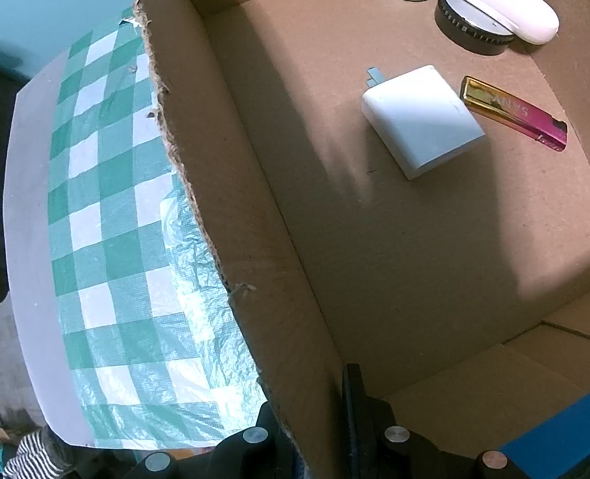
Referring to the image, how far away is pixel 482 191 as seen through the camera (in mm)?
147

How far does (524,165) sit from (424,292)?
0.321 ft

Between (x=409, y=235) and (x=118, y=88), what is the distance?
0.833 ft

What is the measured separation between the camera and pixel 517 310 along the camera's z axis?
0.139 meters

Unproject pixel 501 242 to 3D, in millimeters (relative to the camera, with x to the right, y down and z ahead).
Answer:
(109, -2, 144)

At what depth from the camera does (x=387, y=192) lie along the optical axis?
153 mm

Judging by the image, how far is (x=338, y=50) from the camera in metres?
0.163

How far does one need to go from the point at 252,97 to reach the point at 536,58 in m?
0.193

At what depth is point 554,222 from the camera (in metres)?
0.140

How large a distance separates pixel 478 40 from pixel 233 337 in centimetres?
24.2

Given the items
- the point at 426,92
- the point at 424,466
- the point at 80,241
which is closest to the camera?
the point at 424,466

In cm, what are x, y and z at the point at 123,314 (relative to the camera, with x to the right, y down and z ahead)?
(-12.4, 4.8, 19.9)

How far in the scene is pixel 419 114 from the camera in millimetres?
132

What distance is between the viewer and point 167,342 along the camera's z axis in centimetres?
19.3

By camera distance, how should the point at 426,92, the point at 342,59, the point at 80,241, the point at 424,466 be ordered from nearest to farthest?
the point at 424,466 → the point at 426,92 → the point at 342,59 → the point at 80,241

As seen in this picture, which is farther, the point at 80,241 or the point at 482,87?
the point at 80,241

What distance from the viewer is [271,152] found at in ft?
0.530

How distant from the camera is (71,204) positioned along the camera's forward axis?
215 mm

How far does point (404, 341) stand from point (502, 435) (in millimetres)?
74

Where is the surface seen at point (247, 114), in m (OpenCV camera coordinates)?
(-0.027, -0.069, 0.165)

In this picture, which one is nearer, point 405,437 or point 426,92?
point 405,437

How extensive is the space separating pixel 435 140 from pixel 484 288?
8.0cm

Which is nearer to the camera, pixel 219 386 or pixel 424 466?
pixel 424 466
